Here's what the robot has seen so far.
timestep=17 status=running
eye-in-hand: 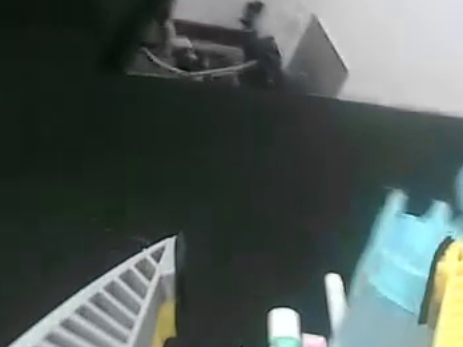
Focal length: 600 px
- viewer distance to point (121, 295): 0.108 meters
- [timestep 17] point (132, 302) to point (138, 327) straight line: 0.006 meters
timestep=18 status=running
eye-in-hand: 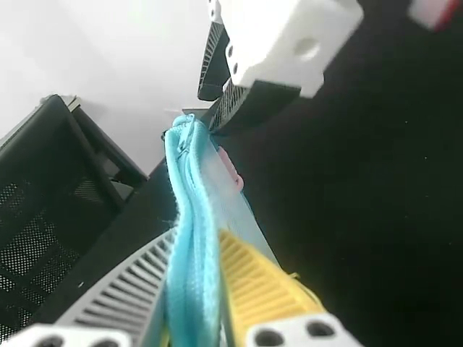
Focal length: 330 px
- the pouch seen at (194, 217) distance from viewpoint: 0.125 meters
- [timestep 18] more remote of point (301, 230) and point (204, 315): point (301, 230)
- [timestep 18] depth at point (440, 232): 0.261 meters
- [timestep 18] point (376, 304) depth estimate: 0.255 meters
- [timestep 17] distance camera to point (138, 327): 0.103 meters
